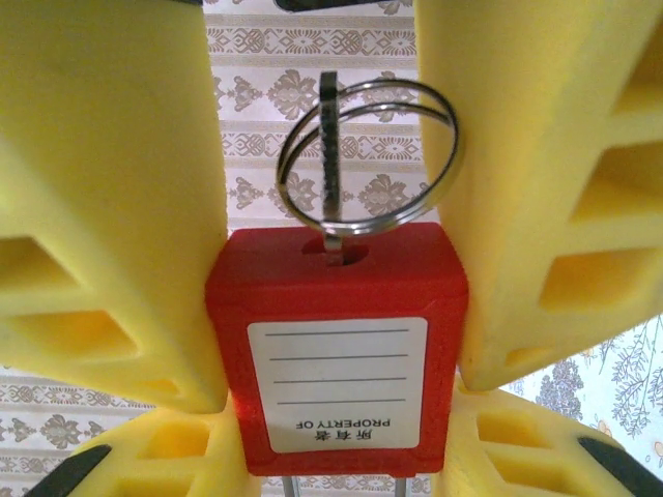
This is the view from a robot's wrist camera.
Operator: Length of the straight line joining the white label near 337,383 and the red safety padlock near 337,331? [millimetres]
Robot: 11 mm.
Operator: What is the distance between the camera and the spot at 76,430?
[A] 475 mm
[B] 703 mm
Robot: [B]
Operator: depth of the spot at 464,414
[A] 151 mm
[B] 35 mm
[C] 72 mm
Robot: [C]
Operator: How much distance separates the camera from the white label near 337,383?
[A] 64 mm
[B] 94 mm
[C] 30 mm
[D] 44 mm
Robot: [A]
Operator: How far does the camera sit from the red safety padlock near 337,331?
[A] 114 mm
[B] 59 mm
Robot: [B]
Operator: Give me the depth of the spot at 164,434.
[A] 37 mm
[B] 68 mm
Robot: [B]
Operator: From this vantage point, how far off is the spot at 357,246?
[A] 65 mm
[B] 30 mm
Robot: [A]
